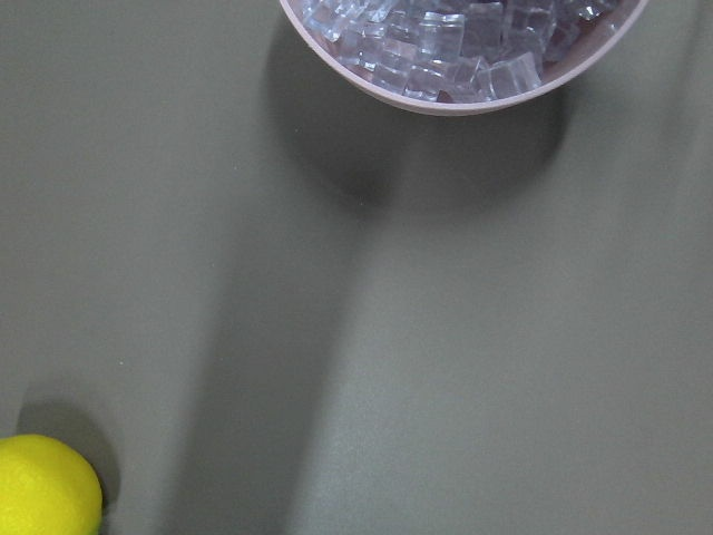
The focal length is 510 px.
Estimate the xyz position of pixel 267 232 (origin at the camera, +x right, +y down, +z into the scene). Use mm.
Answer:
(-62, -23, 354)

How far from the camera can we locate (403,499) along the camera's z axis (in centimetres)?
35.3

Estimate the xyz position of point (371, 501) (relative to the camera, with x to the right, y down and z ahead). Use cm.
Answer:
(0.9, 16.2, 35.4)

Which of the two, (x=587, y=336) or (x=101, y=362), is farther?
(x=101, y=362)

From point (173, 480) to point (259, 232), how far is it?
18.6 centimetres

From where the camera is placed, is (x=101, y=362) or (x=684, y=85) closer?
(x=684, y=85)

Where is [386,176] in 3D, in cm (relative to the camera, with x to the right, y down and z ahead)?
(1.9, -6.0, 34.8)

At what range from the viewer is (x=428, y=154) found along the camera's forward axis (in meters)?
0.345

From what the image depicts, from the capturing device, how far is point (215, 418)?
1.182ft

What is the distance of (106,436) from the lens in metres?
0.366

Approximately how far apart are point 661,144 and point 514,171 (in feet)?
0.315

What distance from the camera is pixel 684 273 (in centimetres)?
33.7

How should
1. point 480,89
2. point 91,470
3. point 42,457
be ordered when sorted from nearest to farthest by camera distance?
point 480,89 < point 42,457 < point 91,470

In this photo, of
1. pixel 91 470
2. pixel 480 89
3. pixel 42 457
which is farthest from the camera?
pixel 91 470

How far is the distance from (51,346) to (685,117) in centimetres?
45.9

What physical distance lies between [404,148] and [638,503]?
284 mm

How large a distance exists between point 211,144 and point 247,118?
3.1cm

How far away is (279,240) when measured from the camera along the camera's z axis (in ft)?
1.160

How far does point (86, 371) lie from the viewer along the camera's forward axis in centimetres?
36.5

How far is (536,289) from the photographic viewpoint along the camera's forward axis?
34.3 centimetres

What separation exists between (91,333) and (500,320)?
285 millimetres

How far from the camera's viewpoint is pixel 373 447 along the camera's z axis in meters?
0.353
